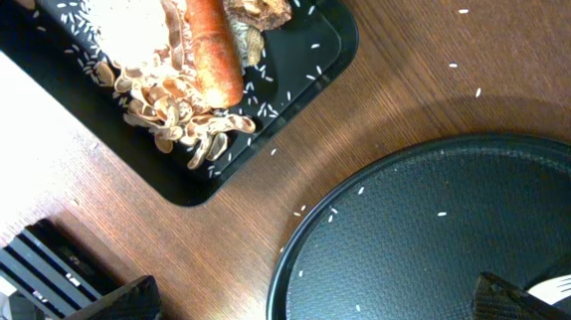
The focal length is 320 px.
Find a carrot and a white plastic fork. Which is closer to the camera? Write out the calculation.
Carrot: pixel (217, 66), depth ≈ 21.8 cm
White plastic fork: pixel (555, 289), depth ≈ 29.3 cm
Depths: 21.8 < 29.3
Closer to the camera: carrot
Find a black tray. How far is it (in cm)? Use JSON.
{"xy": [36, 38], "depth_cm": 25.3}
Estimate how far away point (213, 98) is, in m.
0.227
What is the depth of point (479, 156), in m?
0.262
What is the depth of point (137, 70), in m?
0.245
